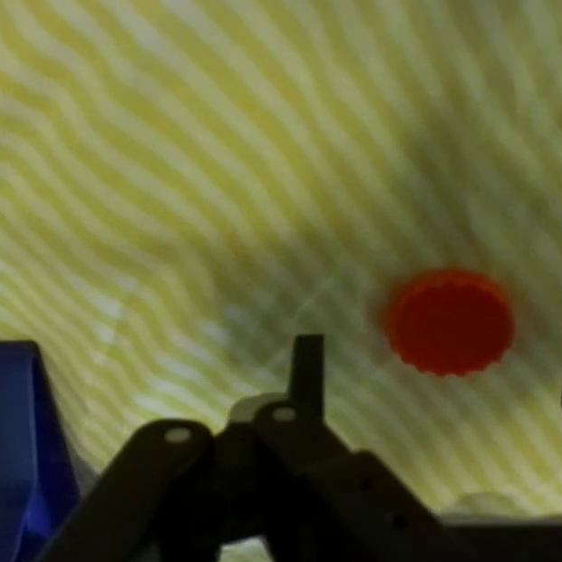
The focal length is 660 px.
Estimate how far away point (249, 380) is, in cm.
17.6
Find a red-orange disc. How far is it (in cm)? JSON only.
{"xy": [448, 317], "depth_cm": 15.8}
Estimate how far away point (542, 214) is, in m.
0.148
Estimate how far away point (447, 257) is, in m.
0.155
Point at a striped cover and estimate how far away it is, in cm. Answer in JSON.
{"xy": [130, 159], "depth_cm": 14.3}
